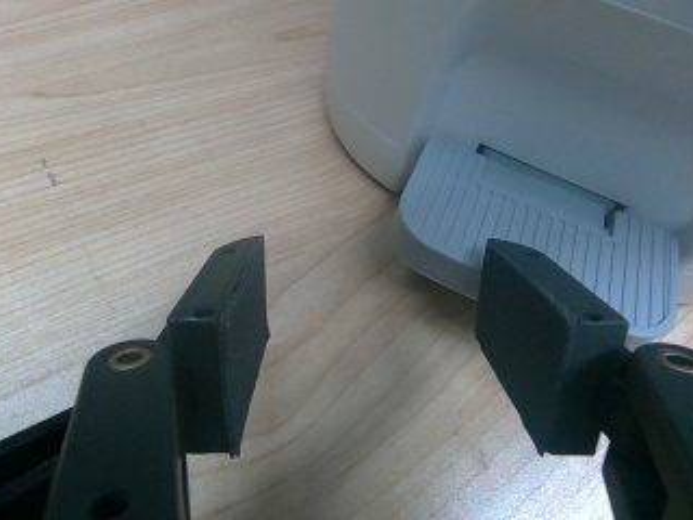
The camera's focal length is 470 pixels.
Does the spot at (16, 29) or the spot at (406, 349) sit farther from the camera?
the spot at (16, 29)
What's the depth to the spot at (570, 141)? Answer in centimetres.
approx. 11.5 centimetres
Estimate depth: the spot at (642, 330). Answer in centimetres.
approx. 10.3 centimetres
